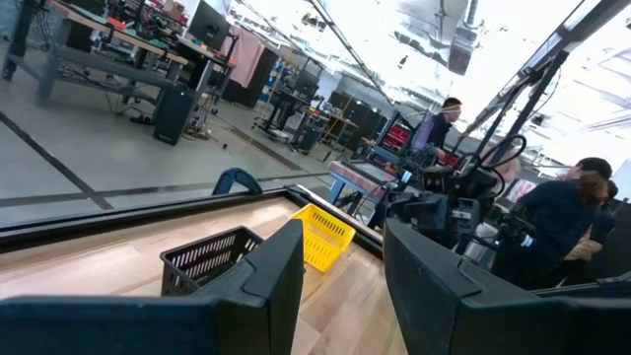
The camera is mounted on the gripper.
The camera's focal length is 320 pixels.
Operator: fingers to the black slotted plastic bin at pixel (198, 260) how far
A: 0.314 meters
B: 0.158 meters
Robot: A
